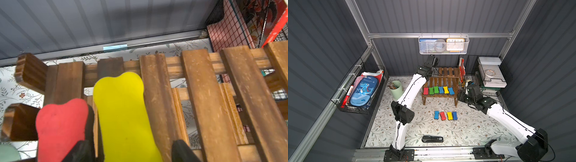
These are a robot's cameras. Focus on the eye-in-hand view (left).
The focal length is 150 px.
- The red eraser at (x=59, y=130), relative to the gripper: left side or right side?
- Left
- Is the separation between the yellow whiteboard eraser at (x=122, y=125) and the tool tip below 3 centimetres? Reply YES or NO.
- YES
